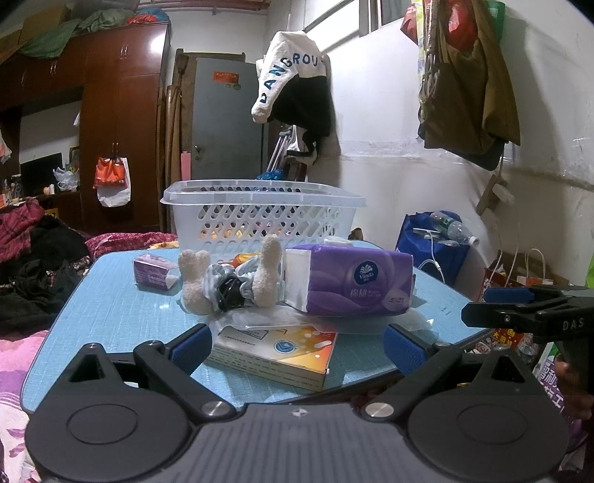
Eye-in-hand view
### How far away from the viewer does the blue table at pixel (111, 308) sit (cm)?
28.8

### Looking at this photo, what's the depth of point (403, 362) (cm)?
11.6

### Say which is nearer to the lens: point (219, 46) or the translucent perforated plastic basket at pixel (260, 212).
translucent perforated plastic basket at pixel (260, 212)

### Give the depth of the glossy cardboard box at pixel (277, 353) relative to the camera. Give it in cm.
22.6

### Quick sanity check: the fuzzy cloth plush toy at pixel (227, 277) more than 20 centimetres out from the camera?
Yes

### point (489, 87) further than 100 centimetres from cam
No

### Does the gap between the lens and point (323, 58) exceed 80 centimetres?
Yes

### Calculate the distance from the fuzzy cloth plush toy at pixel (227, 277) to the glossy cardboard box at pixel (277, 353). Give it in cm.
8.2

